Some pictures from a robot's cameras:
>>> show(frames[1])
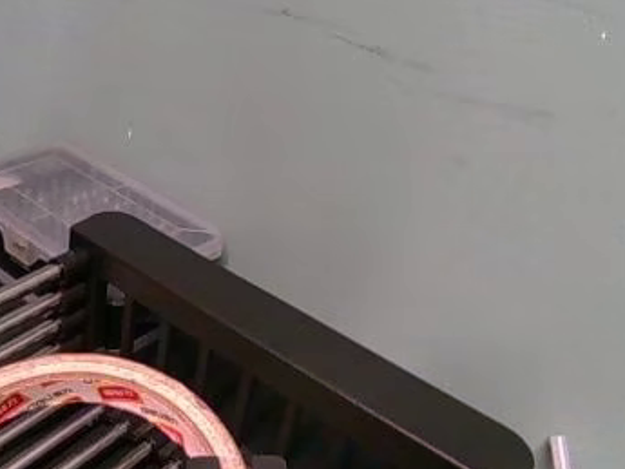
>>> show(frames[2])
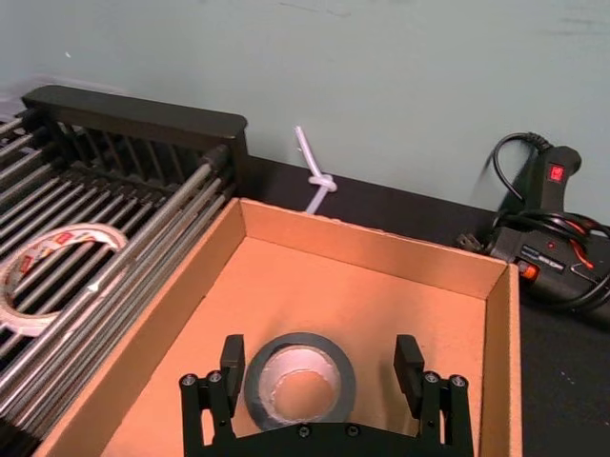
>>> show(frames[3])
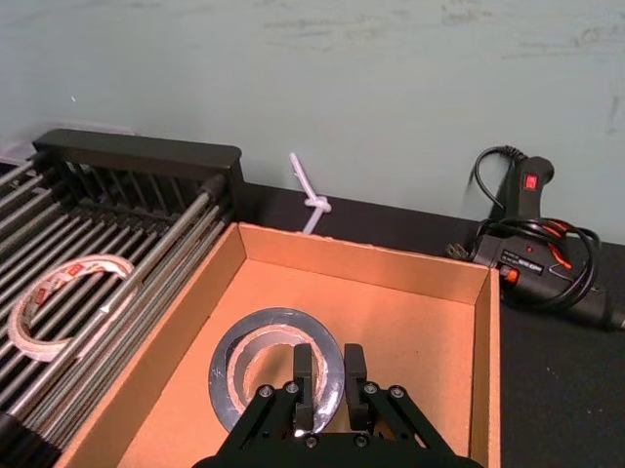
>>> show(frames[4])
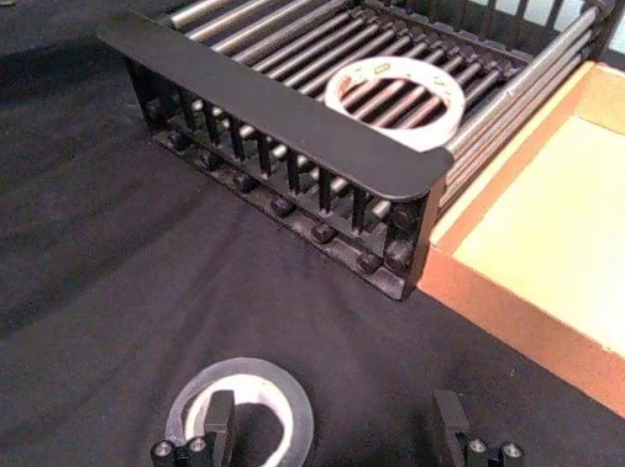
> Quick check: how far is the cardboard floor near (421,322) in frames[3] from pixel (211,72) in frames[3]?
Close to 29.1 centimeters.
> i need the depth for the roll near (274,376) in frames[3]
Maybe 25.4 centimeters.
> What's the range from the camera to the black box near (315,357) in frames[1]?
About 27.5 centimeters.
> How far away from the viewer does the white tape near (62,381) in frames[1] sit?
18.4 centimeters or so.
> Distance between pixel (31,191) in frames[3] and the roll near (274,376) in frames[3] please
I'd say 28.8 centimeters.
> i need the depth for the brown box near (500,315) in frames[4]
Somewhere near 22.7 centimeters.
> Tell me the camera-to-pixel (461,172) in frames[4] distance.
Pixel (461,172) in frames[4] sits about 23.4 centimeters away.
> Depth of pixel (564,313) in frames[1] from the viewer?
Estimated at 32.2 centimeters.
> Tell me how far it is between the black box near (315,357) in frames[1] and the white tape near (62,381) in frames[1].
Somewhere around 11.4 centimeters.
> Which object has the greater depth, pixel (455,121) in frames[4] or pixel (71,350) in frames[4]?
That's pixel (455,121) in frames[4].
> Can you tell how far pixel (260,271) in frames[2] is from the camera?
Somewhere near 28.8 centimeters.
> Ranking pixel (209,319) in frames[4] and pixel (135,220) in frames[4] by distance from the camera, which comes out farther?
I'd go with pixel (135,220) in frames[4].
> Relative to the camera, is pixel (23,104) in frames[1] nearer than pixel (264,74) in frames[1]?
no
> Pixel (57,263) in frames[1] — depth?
Estimated at 30.8 centimeters.
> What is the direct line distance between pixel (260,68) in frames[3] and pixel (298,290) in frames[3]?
About 19.9 centimeters apart.
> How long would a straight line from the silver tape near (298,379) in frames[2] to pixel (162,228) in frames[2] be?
roughly 12.4 centimeters
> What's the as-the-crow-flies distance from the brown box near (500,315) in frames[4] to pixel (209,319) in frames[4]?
14.4 centimeters
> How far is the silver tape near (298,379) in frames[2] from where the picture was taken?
The camera is 22.7 centimeters from the silver tape near (298,379) in frames[2].
